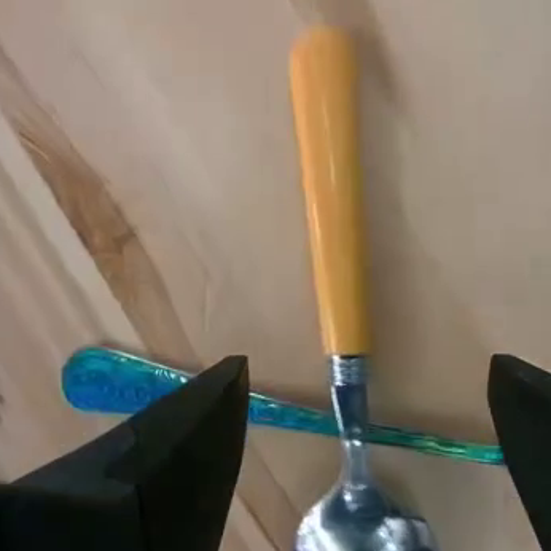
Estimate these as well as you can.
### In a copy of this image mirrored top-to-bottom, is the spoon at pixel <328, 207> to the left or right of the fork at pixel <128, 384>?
Right.

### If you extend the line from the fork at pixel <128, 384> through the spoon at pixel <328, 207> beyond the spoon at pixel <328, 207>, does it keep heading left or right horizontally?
Right.

